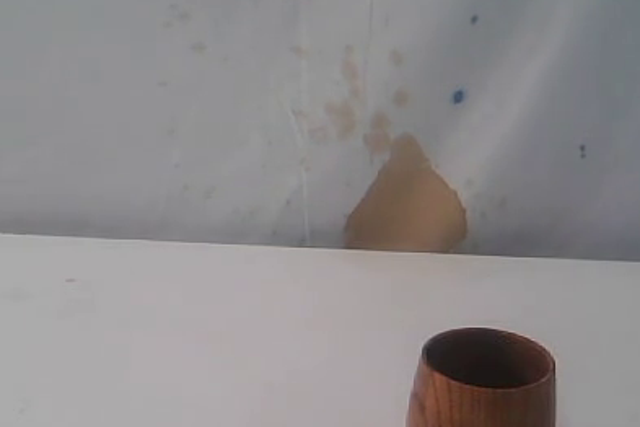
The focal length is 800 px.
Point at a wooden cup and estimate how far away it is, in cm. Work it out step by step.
Position in the image: (481, 413)
Opposite edges: (407, 418), (554, 418)
Apparent size = 554 - 407 = 147 px
Real size ≈ 7.2 cm
Depth = focal length * real size / apparent size = 800 * 7.2 / 147 = 39.2 cm
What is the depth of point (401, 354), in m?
0.567
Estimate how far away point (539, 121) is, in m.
0.701
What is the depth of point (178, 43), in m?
0.699
